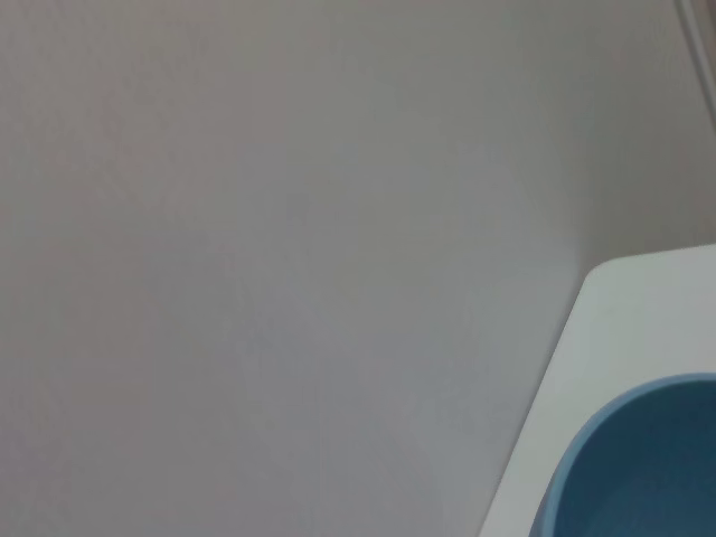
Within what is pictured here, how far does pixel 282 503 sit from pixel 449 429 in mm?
157

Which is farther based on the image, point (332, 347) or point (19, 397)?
point (332, 347)

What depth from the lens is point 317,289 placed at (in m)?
0.383

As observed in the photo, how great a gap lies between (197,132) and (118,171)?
48 millimetres

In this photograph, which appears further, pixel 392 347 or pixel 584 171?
pixel 584 171

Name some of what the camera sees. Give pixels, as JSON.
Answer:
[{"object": "blue bowl", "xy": [637, 470]}]

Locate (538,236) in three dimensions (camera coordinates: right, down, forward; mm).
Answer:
(165, -31, 599)

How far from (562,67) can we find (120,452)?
0.552 m

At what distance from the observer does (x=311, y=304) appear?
0.378 meters

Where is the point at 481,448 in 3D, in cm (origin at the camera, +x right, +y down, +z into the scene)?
(9.4, 12.7, 49.4)

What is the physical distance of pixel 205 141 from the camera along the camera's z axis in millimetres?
334

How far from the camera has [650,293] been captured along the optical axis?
1.943ft

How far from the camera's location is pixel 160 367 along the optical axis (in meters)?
0.304

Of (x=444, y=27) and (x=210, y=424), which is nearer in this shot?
(x=210, y=424)

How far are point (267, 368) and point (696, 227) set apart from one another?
2.478 feet

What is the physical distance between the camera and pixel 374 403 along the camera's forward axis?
41.0cm

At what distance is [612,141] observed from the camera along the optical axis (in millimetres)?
751

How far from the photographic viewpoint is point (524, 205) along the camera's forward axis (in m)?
0.582
